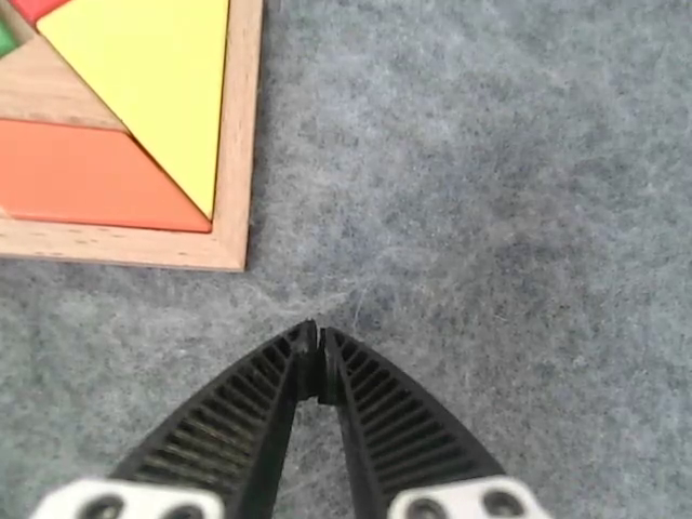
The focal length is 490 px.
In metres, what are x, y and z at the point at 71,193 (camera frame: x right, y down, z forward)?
(-0.070, -0.016, 0.129)

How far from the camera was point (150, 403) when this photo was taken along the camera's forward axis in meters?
0.130

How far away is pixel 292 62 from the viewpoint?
0.151 meters

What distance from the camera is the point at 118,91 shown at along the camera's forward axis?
0.136 meters

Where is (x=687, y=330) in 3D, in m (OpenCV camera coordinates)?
(0.114, 0.026, 0.162)

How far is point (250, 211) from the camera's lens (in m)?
0.142

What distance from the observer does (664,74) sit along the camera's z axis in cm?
17.5

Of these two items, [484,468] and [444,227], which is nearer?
[484,468]

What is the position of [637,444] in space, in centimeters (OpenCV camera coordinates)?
(9.3, 6.0, 15.3)

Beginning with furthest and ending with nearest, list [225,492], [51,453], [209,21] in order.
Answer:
[209,21] > [51,453] > [225,492]

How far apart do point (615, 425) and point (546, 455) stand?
2.5 cm

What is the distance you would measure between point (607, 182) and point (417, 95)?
7.0 cm

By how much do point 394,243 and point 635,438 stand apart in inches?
3.82

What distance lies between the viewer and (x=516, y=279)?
15.3 centimetres

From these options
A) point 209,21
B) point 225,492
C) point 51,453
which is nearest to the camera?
point 225,492

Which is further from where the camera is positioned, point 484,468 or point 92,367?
point 92,367

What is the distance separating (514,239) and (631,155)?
54 mm

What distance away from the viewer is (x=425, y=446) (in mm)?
88

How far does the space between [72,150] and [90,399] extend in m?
0.065

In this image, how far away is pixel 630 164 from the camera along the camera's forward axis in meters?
0.167

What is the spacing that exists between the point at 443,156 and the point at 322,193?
4.1 centimetres

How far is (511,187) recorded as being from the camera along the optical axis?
0.517 feet
